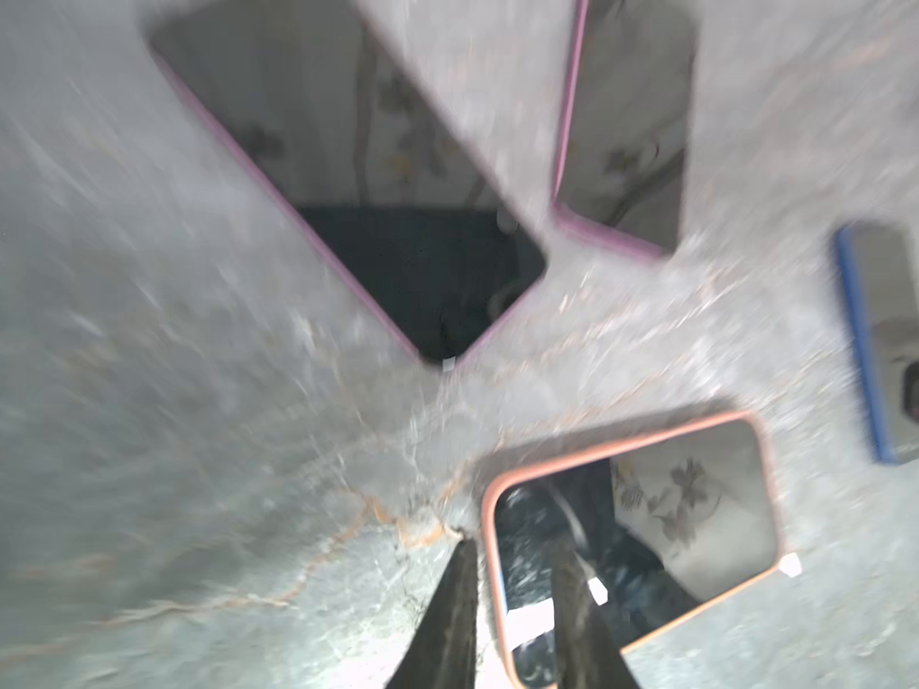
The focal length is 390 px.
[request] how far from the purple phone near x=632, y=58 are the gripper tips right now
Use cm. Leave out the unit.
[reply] 22.5
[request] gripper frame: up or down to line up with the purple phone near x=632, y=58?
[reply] up
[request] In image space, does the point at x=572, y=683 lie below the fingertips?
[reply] yes
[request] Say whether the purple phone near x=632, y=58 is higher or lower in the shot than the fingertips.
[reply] higher
